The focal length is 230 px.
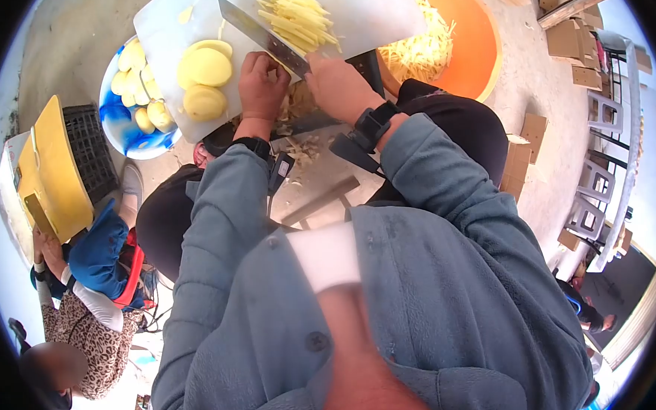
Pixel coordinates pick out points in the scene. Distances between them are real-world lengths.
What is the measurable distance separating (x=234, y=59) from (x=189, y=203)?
262 mm

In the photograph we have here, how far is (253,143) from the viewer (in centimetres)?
31.2

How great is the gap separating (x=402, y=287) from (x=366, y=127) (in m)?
0.189

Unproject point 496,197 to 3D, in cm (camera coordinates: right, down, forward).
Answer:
(19.3, -0.5, 21.1)

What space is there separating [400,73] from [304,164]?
0.434 meters

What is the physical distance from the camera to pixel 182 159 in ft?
2.058

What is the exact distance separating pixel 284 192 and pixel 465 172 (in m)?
0.581

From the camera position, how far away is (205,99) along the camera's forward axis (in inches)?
13.10

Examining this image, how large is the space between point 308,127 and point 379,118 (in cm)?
20.4

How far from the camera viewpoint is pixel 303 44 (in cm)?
33.2

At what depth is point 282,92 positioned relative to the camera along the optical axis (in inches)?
13.16

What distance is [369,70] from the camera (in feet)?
1.272

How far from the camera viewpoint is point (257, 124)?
0.329 meters

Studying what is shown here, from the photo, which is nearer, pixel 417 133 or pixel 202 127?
pixel 417 133

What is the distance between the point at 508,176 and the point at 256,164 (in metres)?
0.903

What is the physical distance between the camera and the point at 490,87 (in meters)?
0.510

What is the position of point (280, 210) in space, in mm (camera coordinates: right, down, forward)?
(-158, 18, 755)

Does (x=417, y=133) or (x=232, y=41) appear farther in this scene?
(x=232, y=41)

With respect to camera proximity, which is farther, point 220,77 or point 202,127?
point 202,127

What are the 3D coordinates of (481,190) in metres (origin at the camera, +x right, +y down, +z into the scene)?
(0.181, -0.014, 0.225)

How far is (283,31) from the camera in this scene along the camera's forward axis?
1.038 ft
